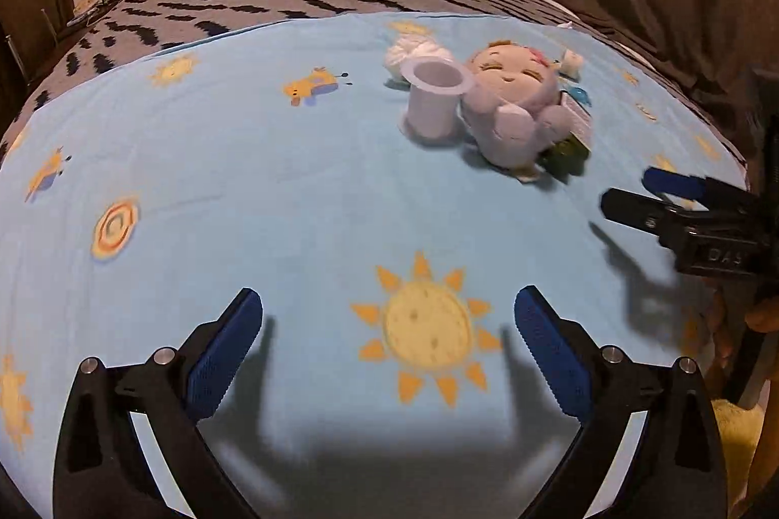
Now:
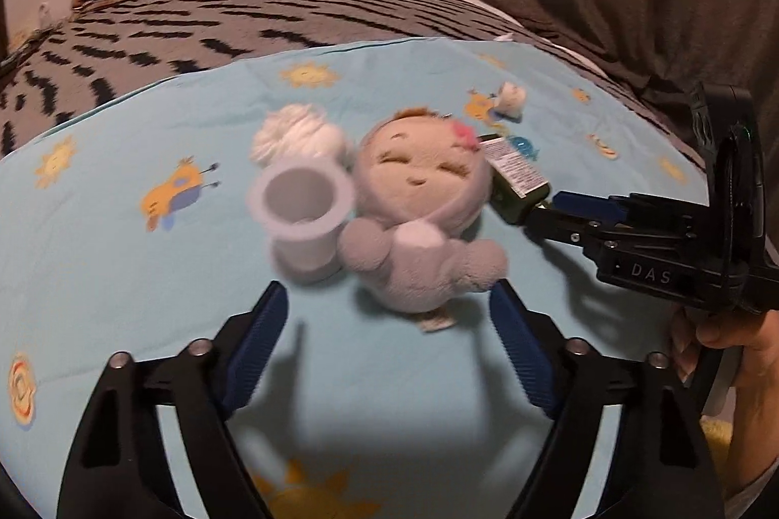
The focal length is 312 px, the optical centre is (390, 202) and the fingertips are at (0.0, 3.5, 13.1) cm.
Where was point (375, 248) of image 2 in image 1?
[488, 100]
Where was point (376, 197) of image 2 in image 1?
[481, 87]
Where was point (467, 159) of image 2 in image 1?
[540, 70]
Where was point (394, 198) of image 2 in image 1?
[493, 88]
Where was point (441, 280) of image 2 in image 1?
[531, 132]
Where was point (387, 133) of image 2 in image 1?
[486, 52]
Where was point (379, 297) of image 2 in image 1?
[484, 151]
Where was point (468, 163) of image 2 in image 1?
[541, 72]
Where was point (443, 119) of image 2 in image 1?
[522, 47]
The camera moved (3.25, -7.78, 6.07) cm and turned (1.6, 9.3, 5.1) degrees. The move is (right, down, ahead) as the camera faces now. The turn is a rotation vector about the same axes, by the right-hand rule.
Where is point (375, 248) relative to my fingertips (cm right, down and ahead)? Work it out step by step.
Same point in image 1: (488, 100)
Lens distortion: too large to triangulate
Depth by eye ~ 12.2 cm
Right of the camera = (x - centre x) * depth / focal length = (375 - 390) * 12.2 / 312 = -0.6 cm
Down from the camera = (y - centre y) * depth / focal length = (248 - 202) * 12.2 / 312 = 1.8 cm
From the fingertips = (right, down, depth) - fingertips = (-0.6, 1.8, 12.2) - (0.0, 3.5, 13.1) = (-0.6, -1.7, -0.9) cm
Between the fingers? no
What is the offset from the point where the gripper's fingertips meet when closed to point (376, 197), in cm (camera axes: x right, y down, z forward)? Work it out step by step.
Same point in image 1: (481, 87)
Lens distortion: too large to triangulate
Depth by eye ~ 15.1 cm
Right of the camera = (x - centre x) * depth / focal length = (376 - 390) * 15.1 / 312 = -0.7 cm
Down from the camera = (y - centre y) * depth / focal length = (197 - 202) * 15.1 / 312 = -0.2 cm
From the fingertips = (right, down, depth) - fingertips = (-0.7, -0.2, 15.1) - (0.0, 3.5, 13.1) = (-0.7, -3.7, 2.0) cm
Between the fingers? no
